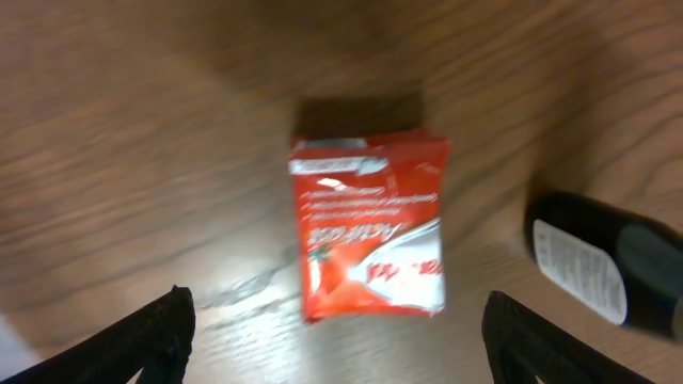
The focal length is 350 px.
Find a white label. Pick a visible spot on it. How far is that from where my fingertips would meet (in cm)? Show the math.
Where the fingertips would meet: pixel (337, 317), depth ≈ 9.5 cm
White label: pixel (603, 261), depth ≈ 14.4 cm
Ahead = object depth − fingertip depth = 14.4 − 9.5 = 4.9 cm
Right of the fingertips ≈ 11.2 cm
Down from the fingertips ≈ -0.5 cm
Total distance = √(ahead² + right² + down²) = √(4.9² + 11.2² + (-0.5)²) = 12.2 cm
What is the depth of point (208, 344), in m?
0.20
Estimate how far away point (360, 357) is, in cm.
21.0
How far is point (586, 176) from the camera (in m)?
0.19
